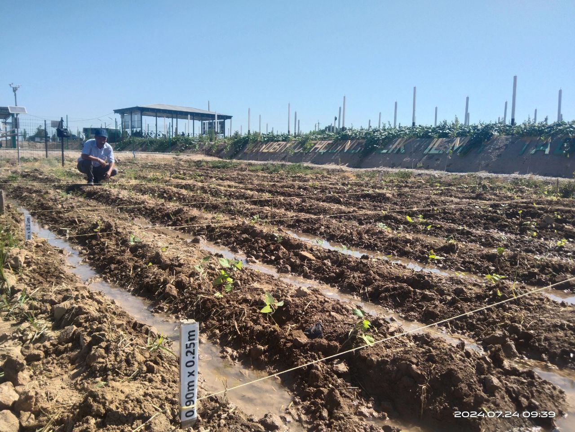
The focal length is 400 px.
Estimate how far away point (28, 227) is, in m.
5.35
